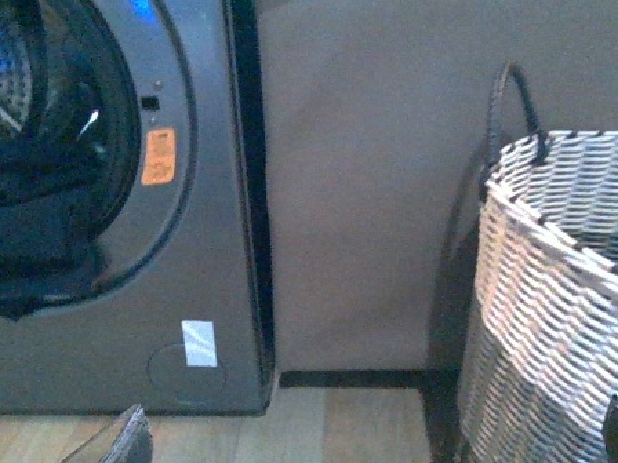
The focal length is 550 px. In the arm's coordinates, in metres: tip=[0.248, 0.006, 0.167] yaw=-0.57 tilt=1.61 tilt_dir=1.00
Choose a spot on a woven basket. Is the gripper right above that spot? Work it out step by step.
Woven basket: at (595, 325)
Spot straight below the gripper: below the picture
Gap right in the picture ≈ 0.170 m
Gap up in the picture ≈ 0.226 m
Picture right, in the arm's axes = (cos(yaw), sin(yaw)) = (cos(-0.57), sin(-0.57)) = (0.842, -0.540)
Picture up, in the arm's axes = (-sin(yaw), cos(yaw)) = (0.540, 0.842)
Move = gap right · picture right + gap up · picture up = 0.170 · (0.842, -0.540) + 0.226 · (0.540, 0.842) = (0.265, 0.098) m
New position = tip + move = (0.248, 0.006) + (0.265, 0.098) = (0.513, 0.104) m
Length of the move = √(0.265² + 0.098²) = 0.283 m
Lined up (within 0.02 m)? 0.283 ≥ 0.02, so no
